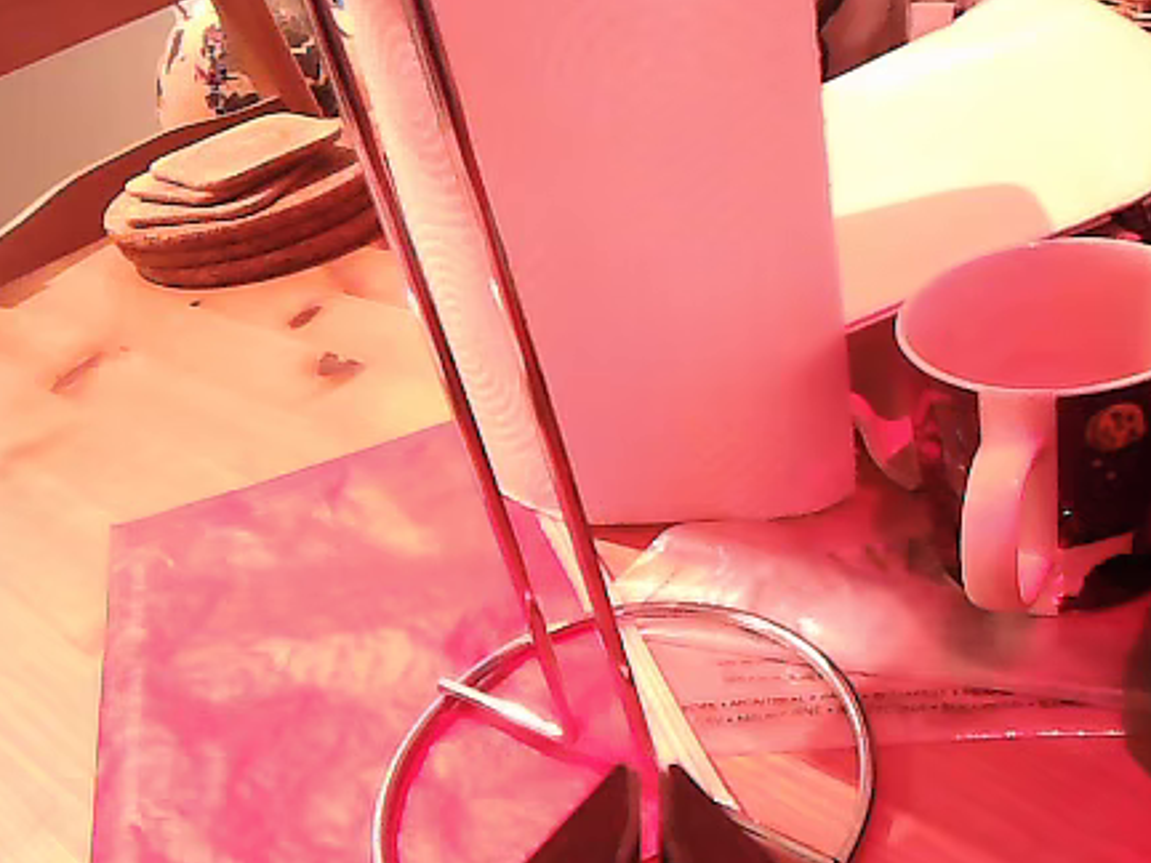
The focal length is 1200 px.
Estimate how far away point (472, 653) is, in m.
0.39
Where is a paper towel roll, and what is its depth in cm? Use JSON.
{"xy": [630, 43], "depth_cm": 30.9}
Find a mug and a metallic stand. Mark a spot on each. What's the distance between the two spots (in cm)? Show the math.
Mug: pixel (1064, 355), depth: about 35.6 cm
Metallic stand: pixel (552, 731), depth: about 35.0 cm
Difference across the image: about 18.6 cm
Depth difference = 35.6 - 35.0 = 0.6 cm
Straight-line distance = sqrt(difference across the image^2 + depth difference^2) = sqrt(18.6^2 + 0.6^2) = 18.6 cm
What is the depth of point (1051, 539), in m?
0.31
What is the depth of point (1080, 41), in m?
0.43
